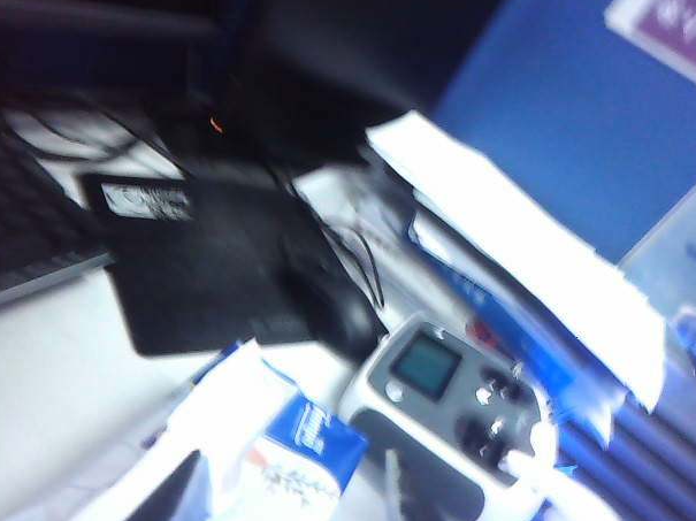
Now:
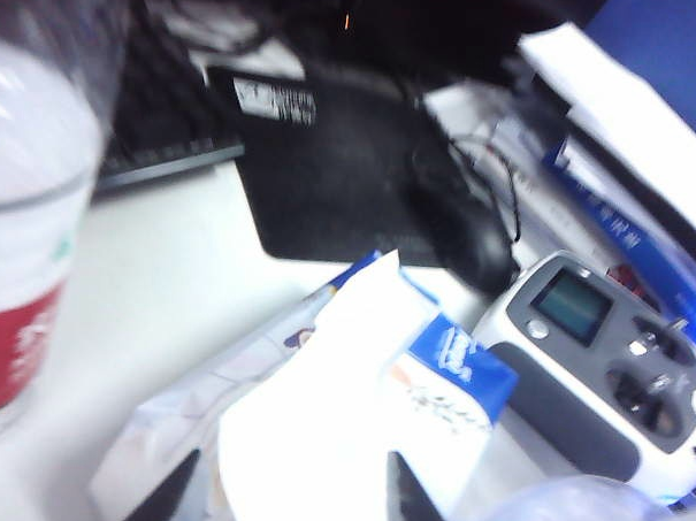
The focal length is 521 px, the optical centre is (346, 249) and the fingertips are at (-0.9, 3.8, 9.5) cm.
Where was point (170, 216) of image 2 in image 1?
[38, 331]
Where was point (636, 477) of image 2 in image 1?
[482, 515]
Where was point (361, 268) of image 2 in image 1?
[222, 360]
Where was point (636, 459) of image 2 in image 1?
[482, 498]
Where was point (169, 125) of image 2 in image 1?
[31, 245]
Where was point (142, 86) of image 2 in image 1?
[2, 212]
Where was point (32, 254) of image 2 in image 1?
out of view
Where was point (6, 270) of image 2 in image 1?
out of view
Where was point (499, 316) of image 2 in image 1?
[361, 383]
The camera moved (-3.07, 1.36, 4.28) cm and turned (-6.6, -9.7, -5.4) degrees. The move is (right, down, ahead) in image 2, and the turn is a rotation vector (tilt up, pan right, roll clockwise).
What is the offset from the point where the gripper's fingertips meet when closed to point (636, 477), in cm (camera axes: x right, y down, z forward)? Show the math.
Match in image 1: (482, 515)
Lens distortion: small
Without the rotation = (482, 515) rotated by (6.6, 9.7, 5.4) degrees = (548, 471)
Shift in x = 548 - 636 = -88 px
Pixels from centre = 548 - 346 = 202 px
Depth = (focal length * move right - pixels from centre * move ahead) / shift = (521 * (-3.07) - 202 * 4.28) / (-88) = (-1599.47 - 864.56) / (-88) = -2464.03 / (-88) = 28.0 cm
Right of the camera = (x - centre x) * depth / focal length = (636 - 346) * 28.0 / 521 = 15.6 cm
Down from the camera = (y - centre y) * depth / focal length = (477 - 249) * 28.0 / 521 = 12.3 cm
From the fingertips = (right, down, depth) - fingertips = (15.6, 12.3, 28.0) - (-0.9, 3.8, 9.5) = (16.5, 8.5, 18.5) cm
Is that point where the fingertips would close? no
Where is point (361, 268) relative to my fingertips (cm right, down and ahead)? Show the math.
Match in image 1: (222, 360)
Lens distortion: small
Without the rotation = (222, 360) rotated by (6.6, 9.7, 5.4) degrees = (307, 289)
Shift in x = 307 - 361 = -54 px
Pixels from centre = 307 - 346 = -39 px
Depth = (focal length * move right - pixels from centre * move ahead) / shift = (521 * (-3.07) - (-39) * 4.28) / (-54) = (-1599.47 - (-166.92)) / (-54) = -1432.55 / (-54) = 26.5 cm
Right of the camera = (x - centre x) * depth / focal length = (361 - 346) * 26.5 / 521 = 0.8 cm
Down from the camera = (y - centre y) * depth / focal length = (268 - 249) * 26.5 / 521 = 1.0 cm
From the fingertips = (right, down, depth) - fingertips = (0.8, 1.0, 26.5) - (-0.9, 3.8, 9.5) = (1.7, -2.8, 17.0) cm
Is that point where the fingertips would close? no
